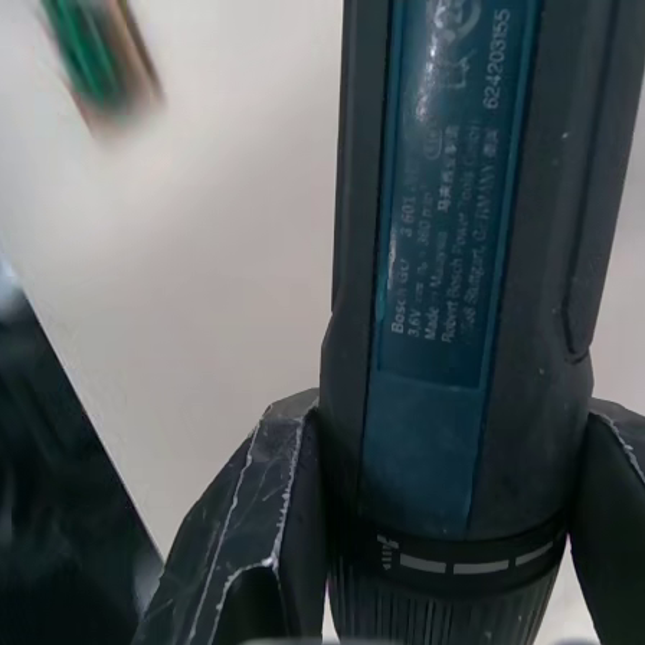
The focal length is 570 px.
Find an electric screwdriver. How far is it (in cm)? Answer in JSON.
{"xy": [487, 111], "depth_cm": 5.9}
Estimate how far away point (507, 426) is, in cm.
6.8
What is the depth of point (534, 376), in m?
0.067
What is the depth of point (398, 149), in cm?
6.2
